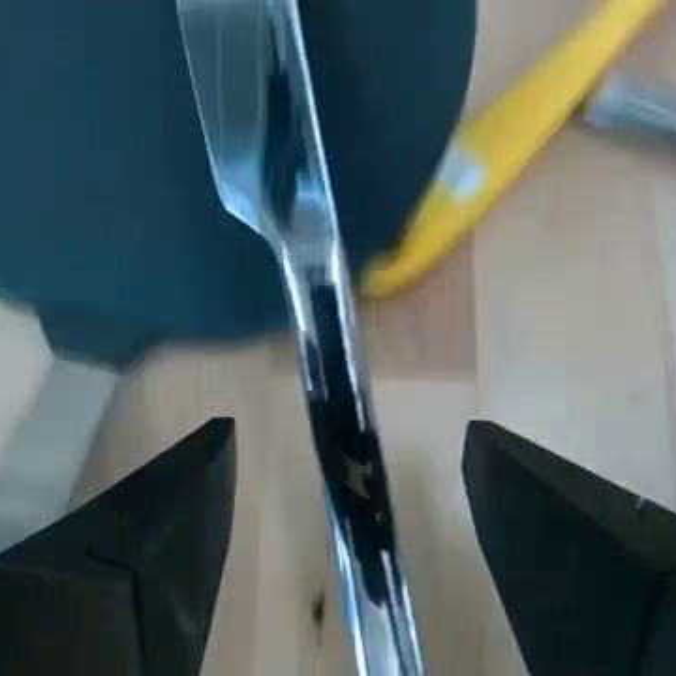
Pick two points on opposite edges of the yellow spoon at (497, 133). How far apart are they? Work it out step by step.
Real span ≈ 1.5 cm
Endpoints: (479, 117), (528, 160)
Span in pixels = sqrt((528 - 479)^2 + (160 - 117)^2) = 65 px
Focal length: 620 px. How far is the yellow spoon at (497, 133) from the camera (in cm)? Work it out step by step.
Distance from the camera = focal length * real span / span in pixels = 620 * 1.5 / 65 = 14.3 cm
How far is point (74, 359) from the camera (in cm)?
13.7
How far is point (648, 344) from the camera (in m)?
0.136
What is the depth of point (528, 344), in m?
0.136
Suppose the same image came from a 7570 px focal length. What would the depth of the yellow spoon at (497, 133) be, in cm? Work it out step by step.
Distance from the camera = focal length * real span / span in pixels = 7570 * 1.5 / 65 = 174.7 cm
